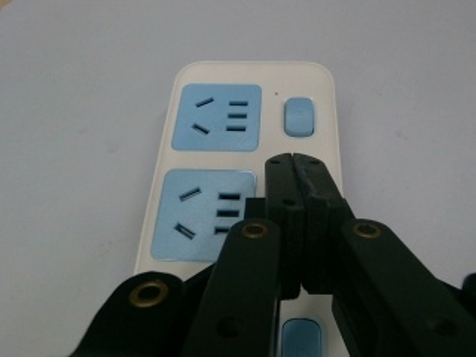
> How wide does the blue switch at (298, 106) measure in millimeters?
12 mm
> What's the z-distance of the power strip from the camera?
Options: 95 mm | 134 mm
134 mm
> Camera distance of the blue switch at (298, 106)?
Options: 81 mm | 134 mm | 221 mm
134 mm
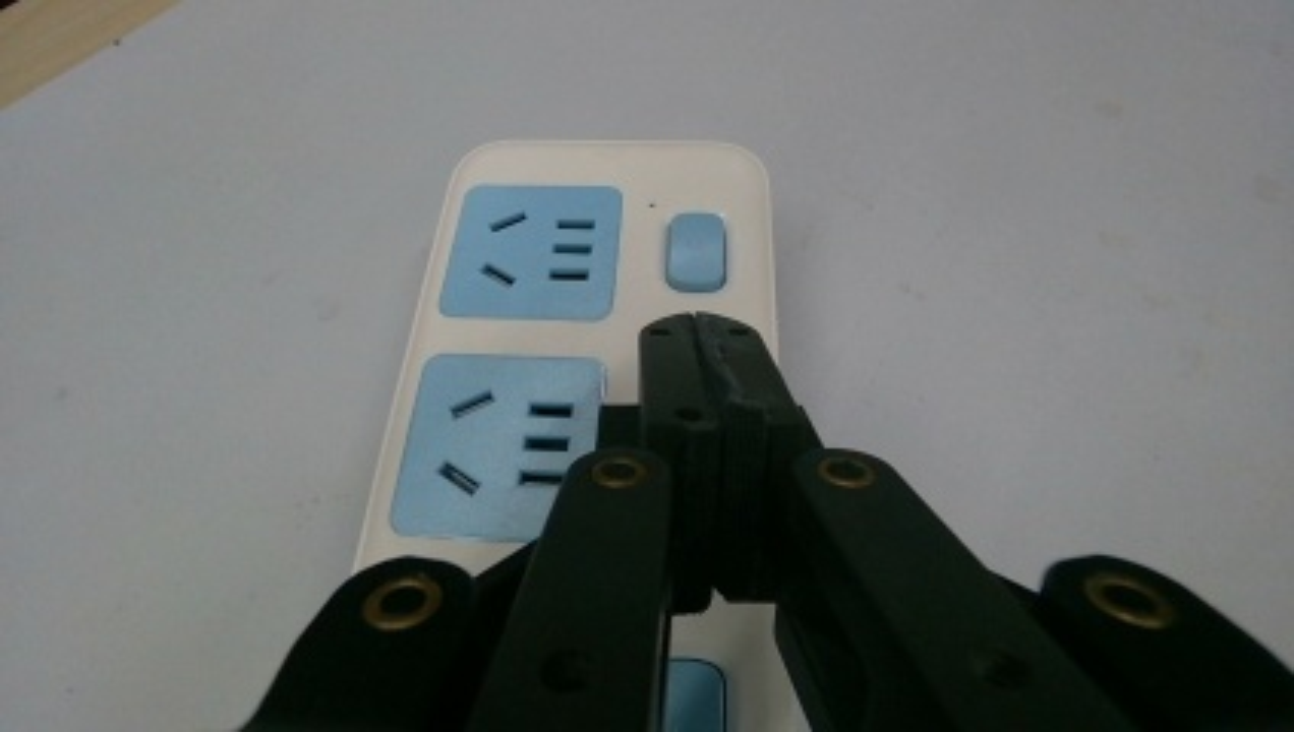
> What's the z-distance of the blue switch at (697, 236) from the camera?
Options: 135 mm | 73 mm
135 mm
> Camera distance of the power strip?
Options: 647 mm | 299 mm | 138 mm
138 mm
